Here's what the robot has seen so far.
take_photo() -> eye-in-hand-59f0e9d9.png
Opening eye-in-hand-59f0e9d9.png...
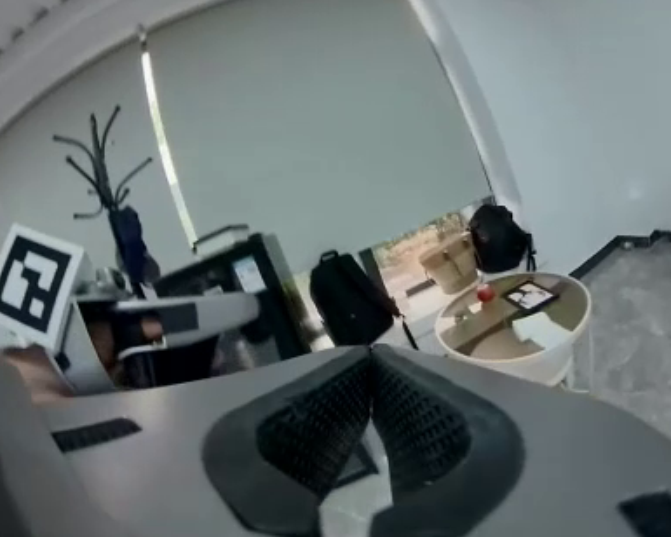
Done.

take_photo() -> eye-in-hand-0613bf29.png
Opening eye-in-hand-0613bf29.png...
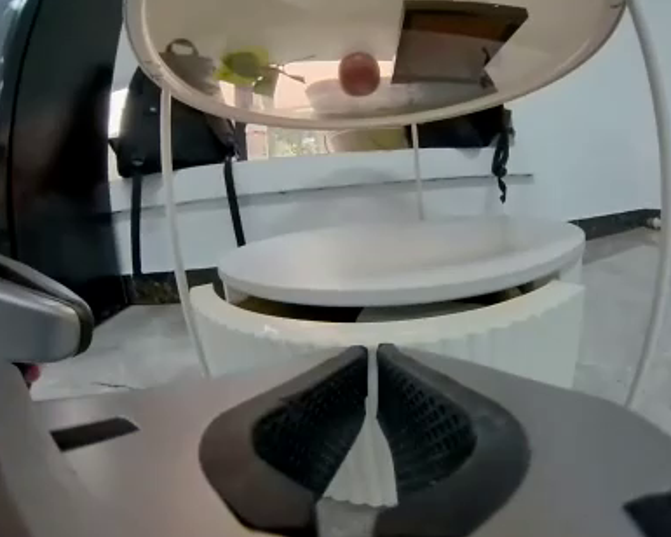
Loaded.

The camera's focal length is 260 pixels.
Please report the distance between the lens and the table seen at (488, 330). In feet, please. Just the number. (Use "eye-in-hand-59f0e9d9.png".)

3

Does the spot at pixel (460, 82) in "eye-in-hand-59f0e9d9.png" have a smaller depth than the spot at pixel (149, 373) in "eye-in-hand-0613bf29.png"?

Nope

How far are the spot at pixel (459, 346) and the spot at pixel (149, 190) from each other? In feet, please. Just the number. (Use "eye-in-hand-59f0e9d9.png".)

6

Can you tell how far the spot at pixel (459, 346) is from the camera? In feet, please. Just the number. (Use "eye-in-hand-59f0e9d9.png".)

3

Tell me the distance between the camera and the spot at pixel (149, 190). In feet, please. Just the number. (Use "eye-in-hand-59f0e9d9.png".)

5

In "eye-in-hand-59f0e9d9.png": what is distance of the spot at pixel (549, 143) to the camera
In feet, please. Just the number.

4

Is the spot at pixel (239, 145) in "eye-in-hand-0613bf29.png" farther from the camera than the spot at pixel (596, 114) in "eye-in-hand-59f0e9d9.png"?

Nope

